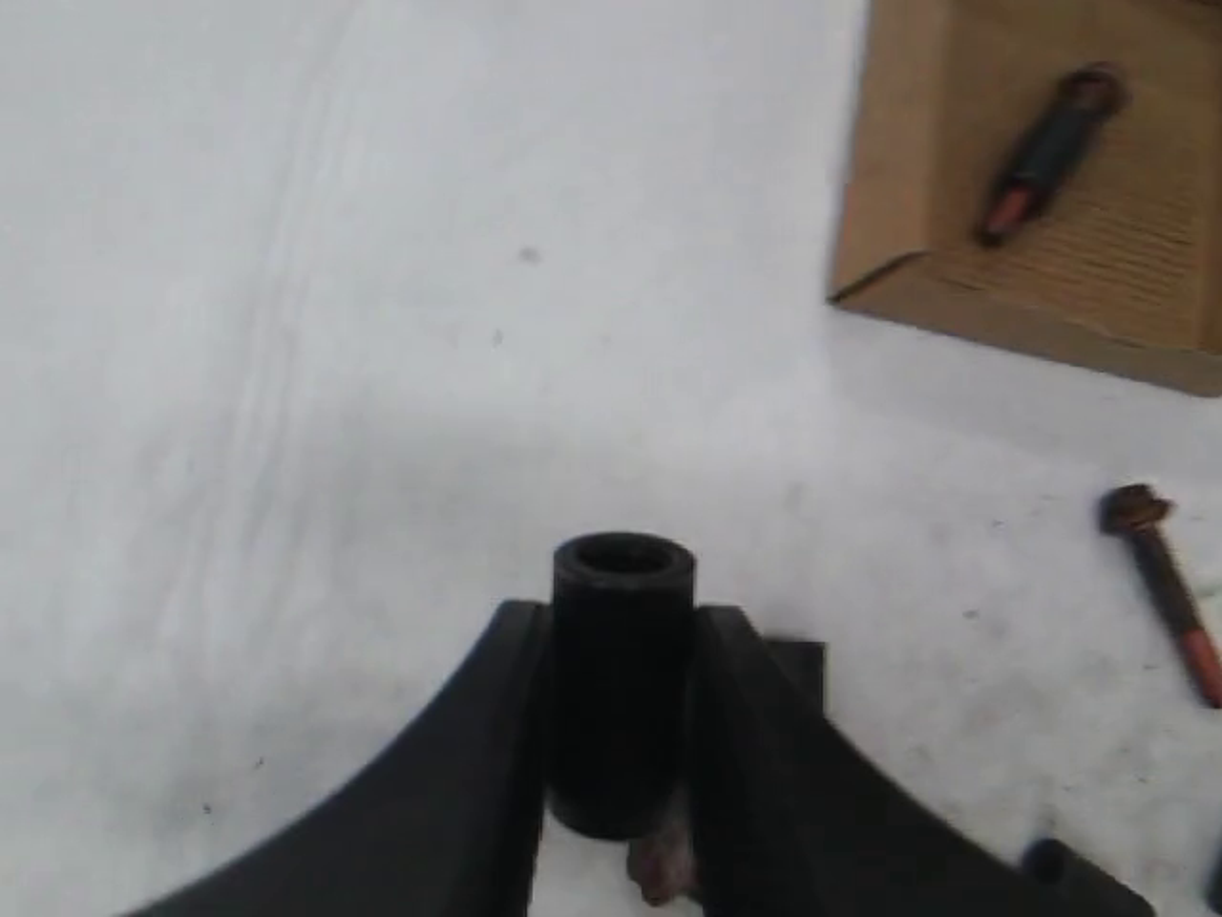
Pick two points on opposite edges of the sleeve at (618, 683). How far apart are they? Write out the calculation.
Real size: about 3.5 cm
Opposite edges: (611, 839), (625, 534)
Apparent size = sqrt((625 - 611)^2 + (839 - 534)^2) = 305 px
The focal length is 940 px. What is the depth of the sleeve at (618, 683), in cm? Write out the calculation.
Depth = focal length * real size / apparent size = 940 * 3.5 / 305 = 10.8 cm
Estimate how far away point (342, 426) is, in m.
0.23
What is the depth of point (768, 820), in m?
0.07
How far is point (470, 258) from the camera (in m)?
0.25
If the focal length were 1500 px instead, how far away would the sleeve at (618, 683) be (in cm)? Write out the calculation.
Depth = focal length * real size / apparent size = 1500 * 3.5 / 305 = 17.2 cm
